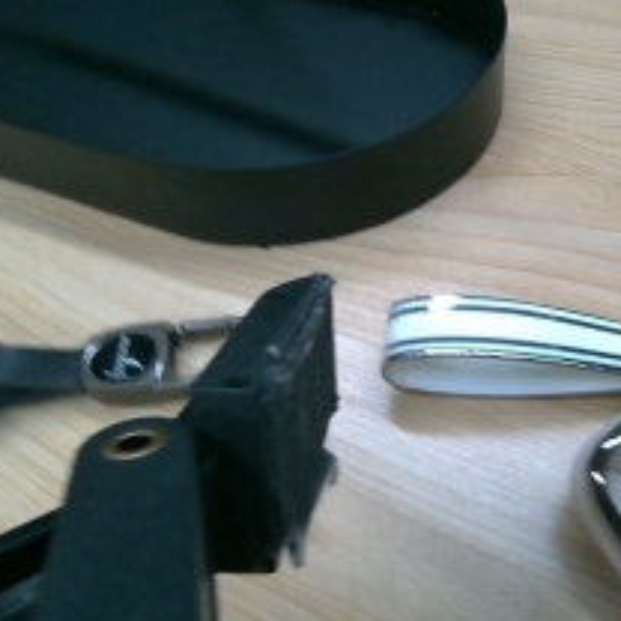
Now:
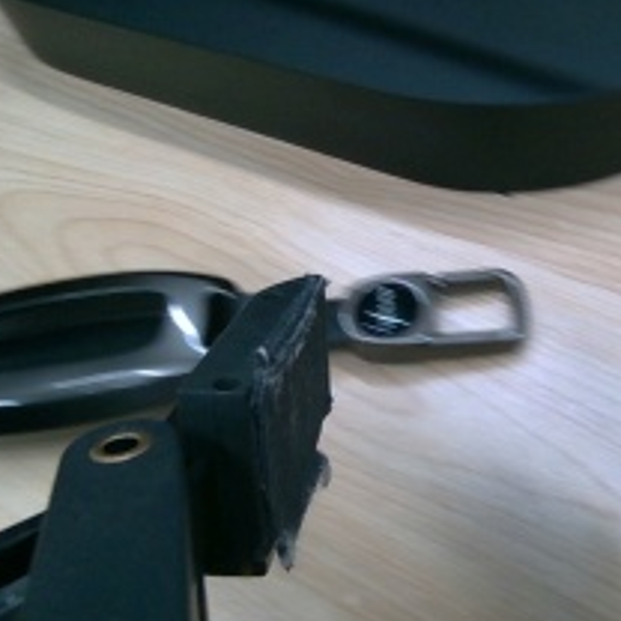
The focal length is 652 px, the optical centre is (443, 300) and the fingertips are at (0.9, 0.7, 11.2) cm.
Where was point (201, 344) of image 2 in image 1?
out of view
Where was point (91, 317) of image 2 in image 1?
out of view
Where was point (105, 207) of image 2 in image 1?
out of view
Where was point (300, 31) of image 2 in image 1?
[101, 96]
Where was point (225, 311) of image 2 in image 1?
out of view
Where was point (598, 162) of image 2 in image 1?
[352, 217]
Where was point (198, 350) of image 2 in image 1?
out of view
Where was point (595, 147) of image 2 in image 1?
[351, 202]
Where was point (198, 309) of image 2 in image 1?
out of view
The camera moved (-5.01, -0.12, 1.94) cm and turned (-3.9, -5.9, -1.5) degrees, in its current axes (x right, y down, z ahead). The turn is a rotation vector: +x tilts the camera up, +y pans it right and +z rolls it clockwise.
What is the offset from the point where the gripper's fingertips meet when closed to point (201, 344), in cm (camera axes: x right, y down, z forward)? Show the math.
Match in image 1: out of view, so can't triangulate
Estimated depth ≈ 14.4 cm
Right of the camera = (x − centre x) × depth / focal length = (201 − 443) × 14.4 / 652 = -5.3 cm
Down from the camera = (y − centre y) × depth / focal length = (344 − 300) × 14.4 / 652 = 1.0 cm
From the fingertips = (right, down, depth) − fingertips = (-5.3, 1.0, 14.4) − (0.9, 0.7, 11.2) = (-6.2, 0.3, 3.2) cm
Between the fingers? no
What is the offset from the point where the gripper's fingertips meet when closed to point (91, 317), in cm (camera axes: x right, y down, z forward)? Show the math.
Match in image 1: out of view, so can't triangulate
Estimated depth ≈ 15.0 cm
Right of the camera = (x − centre x) × depth / focal length = (91 − 443) × 15.0 / 652 = -8.1 cm
Down from the camera = (y − centre y) × depth / focal length = (317 − 300) × 15.0 / 652 = 0.4 cm
From the fingertips = (right, down, depth) − fingertips = (-8.1, 0.4, 15.0) − (0.9, 0.7, 11.2) = (-9.0, -0.3, 3.8) cm
Between the fingers? no
